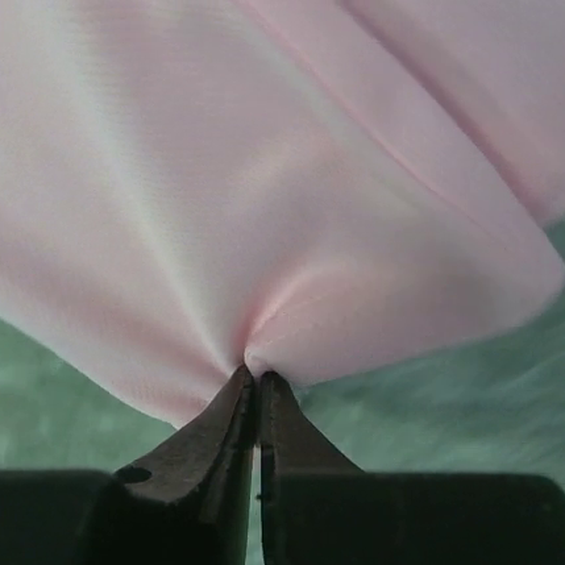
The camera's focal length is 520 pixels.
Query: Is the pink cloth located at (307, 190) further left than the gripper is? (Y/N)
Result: N
